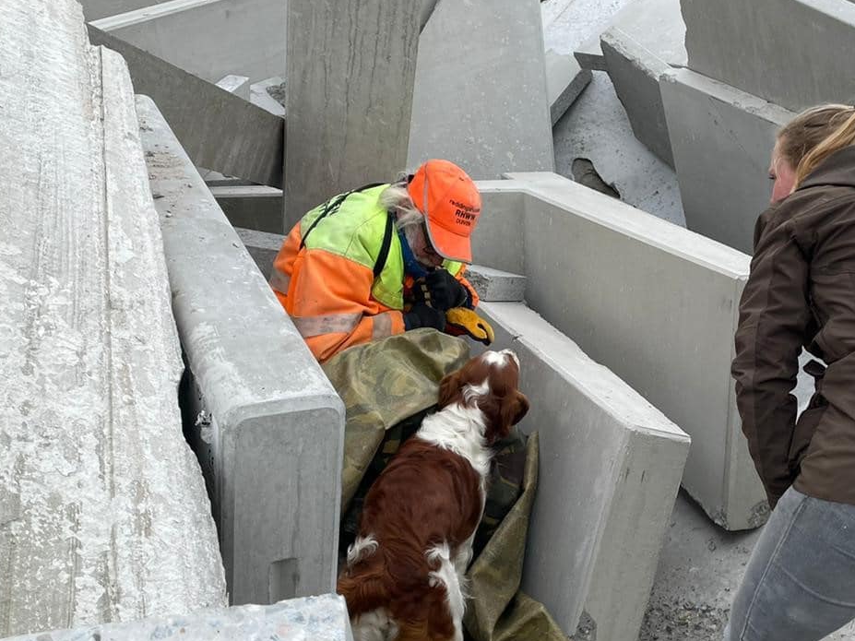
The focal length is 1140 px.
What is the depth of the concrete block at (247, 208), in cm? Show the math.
Edge pixels: (209, 188), (283, 196)
True size ≈ 34.8 cm
Size in pixels = √((283 - 209)² + (196 - 188)²) = 74 px
Distance from the camera = focal length × true size / size in pixels = 1140 × 34.8 / 74 = 536.1 cm
